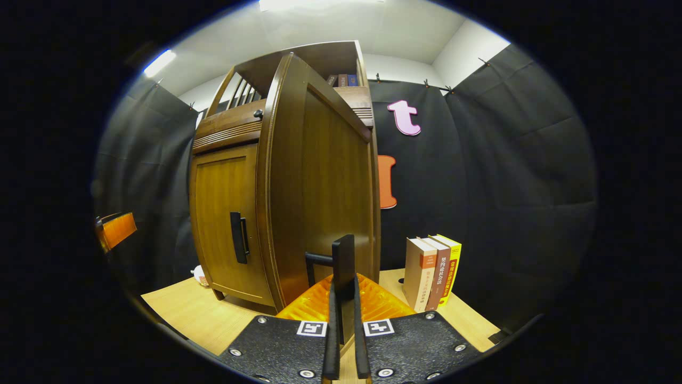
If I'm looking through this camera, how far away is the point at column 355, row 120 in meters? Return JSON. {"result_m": 0.282}
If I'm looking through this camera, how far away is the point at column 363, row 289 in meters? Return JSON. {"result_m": 0.112}
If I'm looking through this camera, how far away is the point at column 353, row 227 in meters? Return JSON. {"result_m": 0.269}
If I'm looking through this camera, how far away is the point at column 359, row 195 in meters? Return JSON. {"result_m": 0.302}
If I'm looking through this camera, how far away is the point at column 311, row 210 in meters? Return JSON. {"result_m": 0.169}
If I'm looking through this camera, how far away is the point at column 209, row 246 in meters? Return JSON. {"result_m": 0.390}
